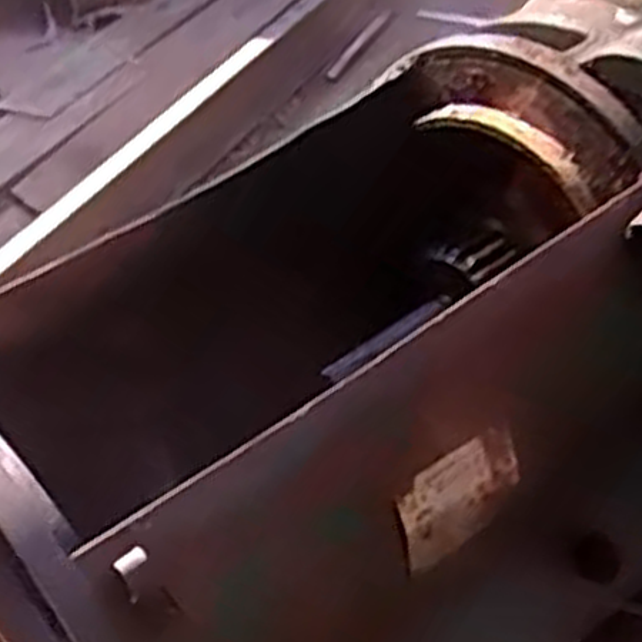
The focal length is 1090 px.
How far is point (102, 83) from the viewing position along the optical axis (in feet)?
5.777

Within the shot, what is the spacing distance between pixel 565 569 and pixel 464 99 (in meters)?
0.375

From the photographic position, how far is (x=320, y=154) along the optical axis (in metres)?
0.960

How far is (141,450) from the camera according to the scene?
872mm

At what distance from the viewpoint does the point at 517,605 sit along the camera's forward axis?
2.558 feet

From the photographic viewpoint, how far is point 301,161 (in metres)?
0.966

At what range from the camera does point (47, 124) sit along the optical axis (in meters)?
1.692

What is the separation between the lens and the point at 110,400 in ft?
2.853

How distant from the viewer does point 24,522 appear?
564 mm

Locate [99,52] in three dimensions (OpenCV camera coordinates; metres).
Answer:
(-0.356, -0.421, 1.798)

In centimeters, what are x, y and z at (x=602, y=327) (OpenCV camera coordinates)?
(20.0, 0.7, 79.8)

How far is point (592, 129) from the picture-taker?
2.703ft

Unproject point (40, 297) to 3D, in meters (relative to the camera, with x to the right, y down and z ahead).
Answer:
(-0.216, -0.017, 0.838)

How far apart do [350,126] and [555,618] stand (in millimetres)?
440
